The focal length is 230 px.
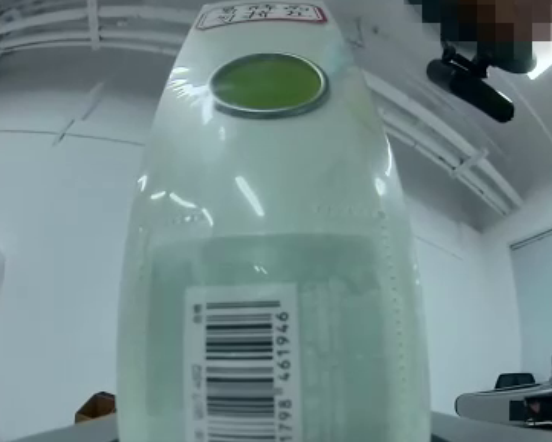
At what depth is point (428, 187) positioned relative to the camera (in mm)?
2130

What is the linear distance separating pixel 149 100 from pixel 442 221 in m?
2.656

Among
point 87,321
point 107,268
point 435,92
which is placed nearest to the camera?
point 87,321

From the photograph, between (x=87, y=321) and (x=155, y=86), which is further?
(x=155, y=86)

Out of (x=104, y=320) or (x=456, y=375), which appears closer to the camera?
(x=104, y=320)

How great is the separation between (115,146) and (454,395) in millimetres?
2894

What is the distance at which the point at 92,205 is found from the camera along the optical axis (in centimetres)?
107.8

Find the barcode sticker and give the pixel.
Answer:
(239,386)

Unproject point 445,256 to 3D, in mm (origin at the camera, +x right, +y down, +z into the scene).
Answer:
(1467, 230, 1731)

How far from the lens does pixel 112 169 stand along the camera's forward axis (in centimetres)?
122.1

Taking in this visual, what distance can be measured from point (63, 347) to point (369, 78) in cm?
225.9

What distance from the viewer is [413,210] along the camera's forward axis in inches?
72.65

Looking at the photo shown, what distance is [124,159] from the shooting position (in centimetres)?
127.4

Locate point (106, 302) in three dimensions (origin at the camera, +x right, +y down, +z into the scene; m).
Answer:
(-0.783, 0.328, 0.867)

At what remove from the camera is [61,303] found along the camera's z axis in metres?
0.796

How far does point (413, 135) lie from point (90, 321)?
7.622 ft

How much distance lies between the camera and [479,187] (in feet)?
5.978

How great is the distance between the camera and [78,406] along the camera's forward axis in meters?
0.598
